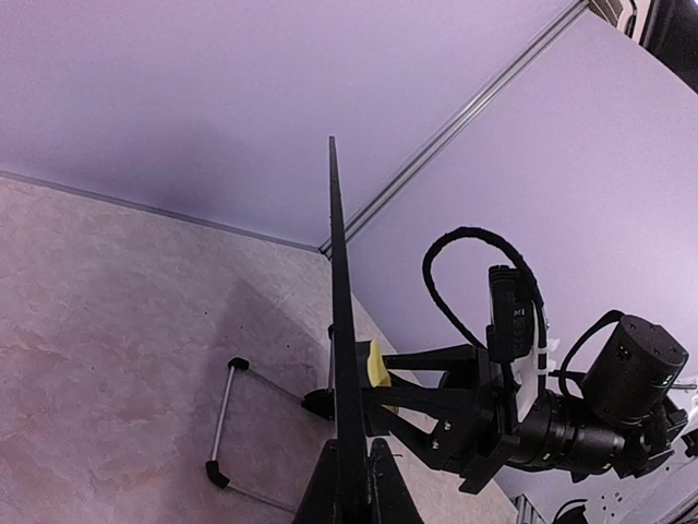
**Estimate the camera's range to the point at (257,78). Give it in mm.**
459mm

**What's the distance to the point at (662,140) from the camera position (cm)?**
60.8cm

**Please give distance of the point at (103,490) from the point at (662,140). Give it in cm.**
102.6cm

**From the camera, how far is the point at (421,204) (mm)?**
881mm

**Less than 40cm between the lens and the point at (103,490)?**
Yes

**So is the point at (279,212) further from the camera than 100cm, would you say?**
No

